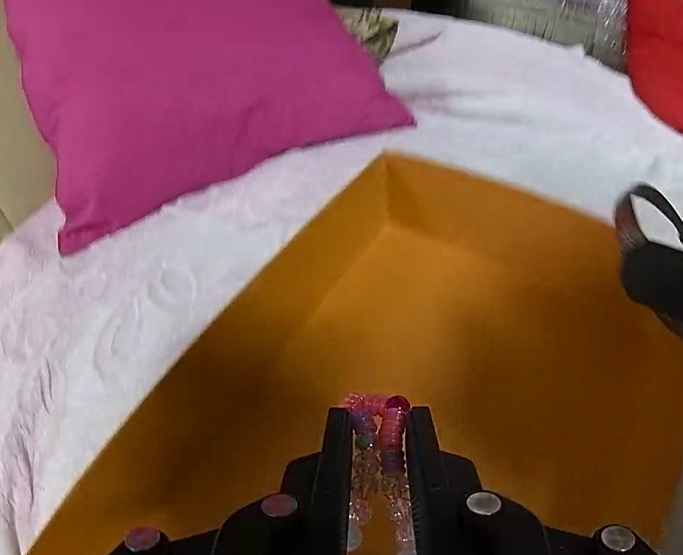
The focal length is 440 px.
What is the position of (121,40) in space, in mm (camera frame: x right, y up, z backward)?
(-190, 204, -305)

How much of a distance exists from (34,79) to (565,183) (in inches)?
19.58

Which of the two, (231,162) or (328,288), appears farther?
(231,162)

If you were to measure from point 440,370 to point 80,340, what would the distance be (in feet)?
0.747

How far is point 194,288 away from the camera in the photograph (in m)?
0.283

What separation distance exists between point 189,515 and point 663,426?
0.221m

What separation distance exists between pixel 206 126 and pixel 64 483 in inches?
11.19

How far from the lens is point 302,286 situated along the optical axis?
232 millimetres

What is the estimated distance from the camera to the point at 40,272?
1.011 feet

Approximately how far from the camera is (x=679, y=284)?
0.091 m

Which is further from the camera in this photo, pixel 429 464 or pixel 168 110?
pixel 168 110

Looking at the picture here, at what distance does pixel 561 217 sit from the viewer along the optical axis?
0.214 meters

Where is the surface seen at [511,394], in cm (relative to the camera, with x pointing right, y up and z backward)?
(8.4, -5.7, -20.2)

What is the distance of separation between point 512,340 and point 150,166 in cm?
29.6

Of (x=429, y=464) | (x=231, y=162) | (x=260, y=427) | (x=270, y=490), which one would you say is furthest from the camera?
(x=231, y=162)

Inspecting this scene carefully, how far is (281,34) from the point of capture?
15.22 inches

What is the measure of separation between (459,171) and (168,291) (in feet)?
0.657

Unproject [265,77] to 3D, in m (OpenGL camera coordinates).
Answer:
(-0.070, 0.182, -0.370)

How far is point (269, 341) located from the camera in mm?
222

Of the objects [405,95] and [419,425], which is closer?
[419,425]

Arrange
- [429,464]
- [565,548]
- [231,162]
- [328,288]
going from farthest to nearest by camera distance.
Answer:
1. [231,162]
2. [328,288]
3. [429,464]
4. [565,548]

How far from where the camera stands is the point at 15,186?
33.0 centimetres

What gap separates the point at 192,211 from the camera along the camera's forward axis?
1.146 ft
